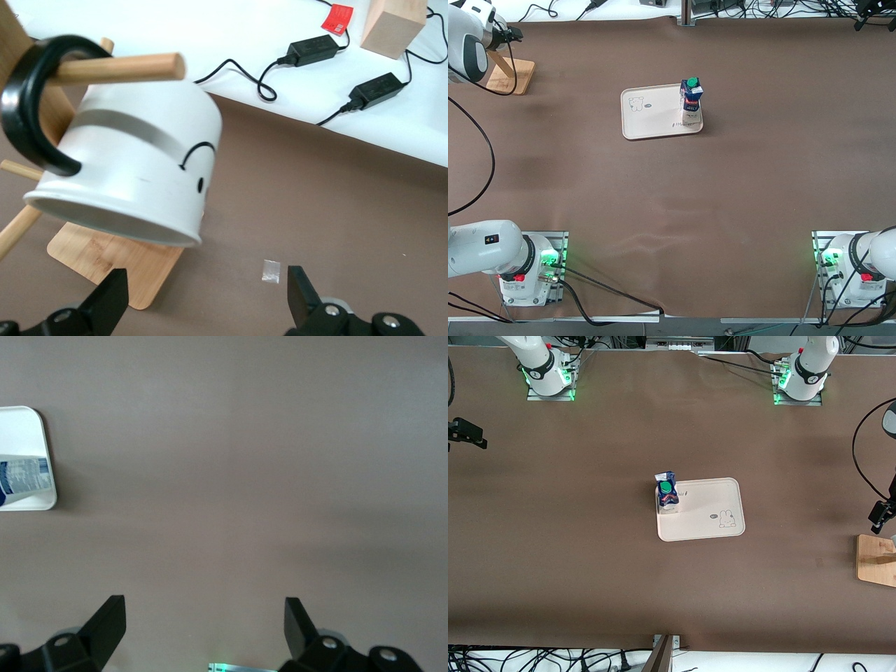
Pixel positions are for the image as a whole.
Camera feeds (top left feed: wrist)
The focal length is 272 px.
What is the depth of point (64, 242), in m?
0.365
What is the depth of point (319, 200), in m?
0.449
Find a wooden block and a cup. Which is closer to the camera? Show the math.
Wooden block: pixel (391, 24), depth: about 59.2 cm
Cup: pixel (133, 168), depth: about 13.0 cm
Comparison: 13.0 < 59.2
Answer: cup
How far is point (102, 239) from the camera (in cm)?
37.2
